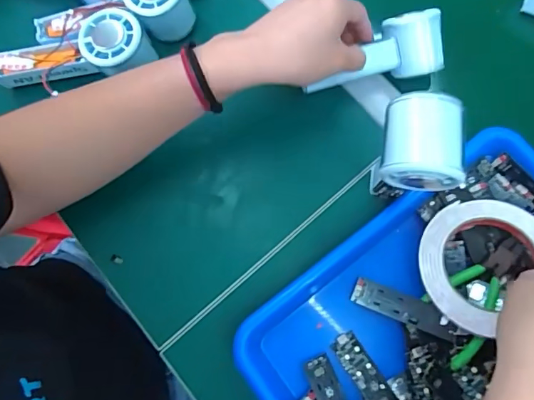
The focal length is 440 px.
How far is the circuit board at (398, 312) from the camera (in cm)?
38.5
